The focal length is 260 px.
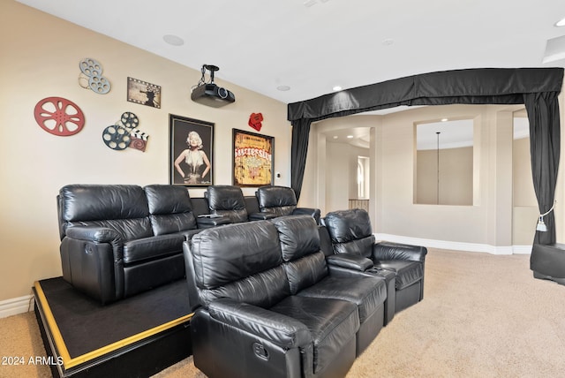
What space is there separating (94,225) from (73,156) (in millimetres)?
950

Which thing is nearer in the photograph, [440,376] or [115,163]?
[440,376]

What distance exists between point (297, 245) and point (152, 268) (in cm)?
148

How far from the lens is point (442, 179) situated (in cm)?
901

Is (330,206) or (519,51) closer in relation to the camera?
(519,51)

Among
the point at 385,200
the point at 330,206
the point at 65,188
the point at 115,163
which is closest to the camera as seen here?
the point at 65,188

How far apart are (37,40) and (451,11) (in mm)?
4312

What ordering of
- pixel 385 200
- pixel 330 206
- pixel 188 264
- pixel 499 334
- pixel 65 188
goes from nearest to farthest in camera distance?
pixel 188 264 → pixel 499 334 → pixel 65 188 → pixel 385 200 → pixel 330 206

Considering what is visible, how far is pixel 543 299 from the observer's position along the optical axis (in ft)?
9.66

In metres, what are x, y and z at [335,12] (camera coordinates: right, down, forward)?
(0.56, -1.84, 2.76)

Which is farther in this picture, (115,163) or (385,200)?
(385,200)

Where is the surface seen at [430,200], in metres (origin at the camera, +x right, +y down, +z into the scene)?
(5.15, 0.38, 9.21)

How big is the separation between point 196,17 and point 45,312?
309 cm

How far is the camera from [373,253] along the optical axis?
3227 millimetres

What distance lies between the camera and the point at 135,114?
3535mm

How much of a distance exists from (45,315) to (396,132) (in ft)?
21.0

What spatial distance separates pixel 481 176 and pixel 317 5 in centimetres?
457

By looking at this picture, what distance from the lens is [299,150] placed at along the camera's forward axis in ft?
19.1

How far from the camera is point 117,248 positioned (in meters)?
2.31

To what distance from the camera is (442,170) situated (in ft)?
29.7

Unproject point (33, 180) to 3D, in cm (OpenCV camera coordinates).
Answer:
(-259, -9, 275)

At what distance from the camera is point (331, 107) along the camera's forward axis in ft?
17.0

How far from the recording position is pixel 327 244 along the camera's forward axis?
9.39ft
